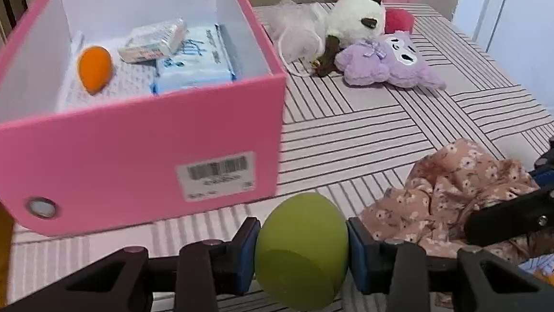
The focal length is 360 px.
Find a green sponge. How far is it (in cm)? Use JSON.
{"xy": [302, 258], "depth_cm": 12.5}
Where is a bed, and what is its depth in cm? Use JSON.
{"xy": [391, 133], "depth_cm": 33.4}
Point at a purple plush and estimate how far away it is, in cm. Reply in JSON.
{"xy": [385, 61], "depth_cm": 37.2}
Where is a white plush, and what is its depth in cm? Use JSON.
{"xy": [354, 18], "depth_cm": 39.4}
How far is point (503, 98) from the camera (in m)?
0.397
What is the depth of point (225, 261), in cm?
11.0
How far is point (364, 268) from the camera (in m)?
0.112
